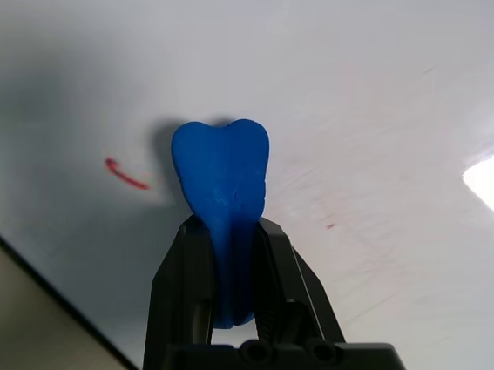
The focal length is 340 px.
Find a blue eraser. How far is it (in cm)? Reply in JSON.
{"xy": [220, 164], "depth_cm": 11.5}
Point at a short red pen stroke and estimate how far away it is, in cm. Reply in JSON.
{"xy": [111, 164], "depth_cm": 13.9}
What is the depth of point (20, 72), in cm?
13.3
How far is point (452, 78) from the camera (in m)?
0.125
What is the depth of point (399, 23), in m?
0.122
